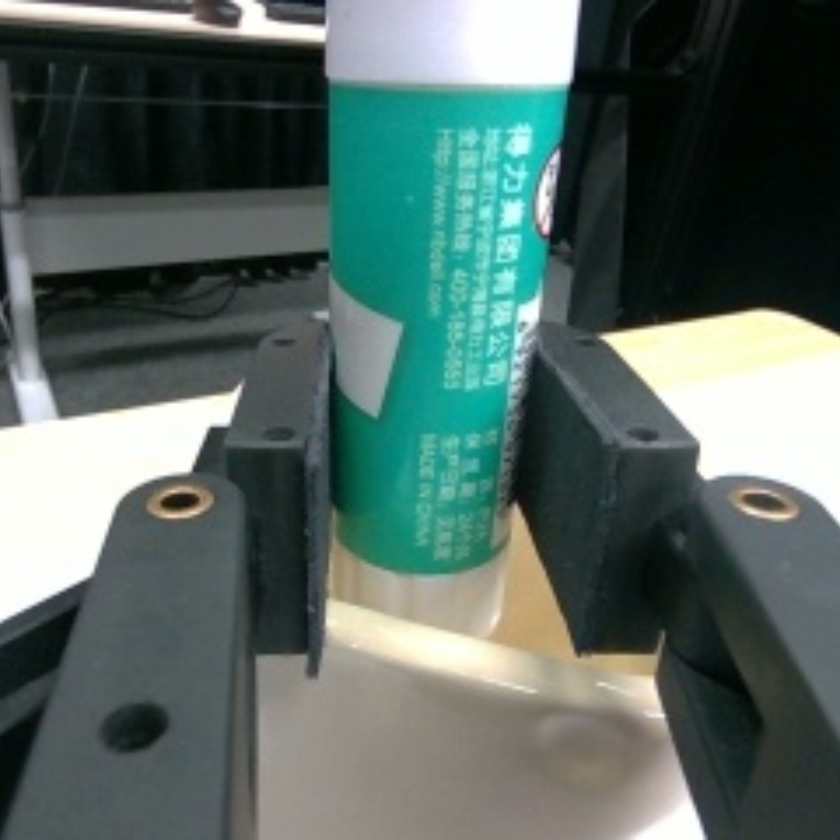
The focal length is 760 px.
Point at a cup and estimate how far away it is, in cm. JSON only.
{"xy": [470, 736], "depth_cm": 7.7}
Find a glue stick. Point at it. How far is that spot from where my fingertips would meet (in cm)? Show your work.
Where the fingertips would meet: at (440, 463), depth ≈ 11.2 cm
Glue stick: at (435, 351), depth ≈ 9.1 cm
Ahead = object depth − fingertip depth = 9.1 − 11.2 = -2.1 cm
Right of the fingertips ≈ -0.3 cm
Down from the fingertips ≈ -1.5 cm
Straight-line distance = √(ahead² + right² + down²) = √((-2.1)² + (-0.3)² + (-1.5)²) = 2.6 cm
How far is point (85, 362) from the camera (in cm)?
173.0
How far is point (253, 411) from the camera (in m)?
0.084
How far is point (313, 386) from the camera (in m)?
0.090
